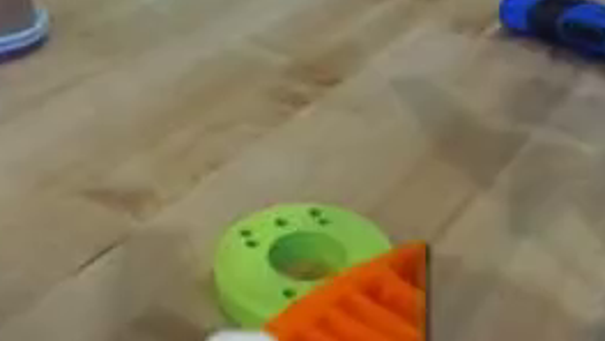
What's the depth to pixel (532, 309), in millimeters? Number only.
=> 403
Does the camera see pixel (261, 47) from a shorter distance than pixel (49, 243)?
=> no
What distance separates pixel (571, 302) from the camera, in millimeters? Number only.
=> 409
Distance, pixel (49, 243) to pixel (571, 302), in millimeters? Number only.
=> 264
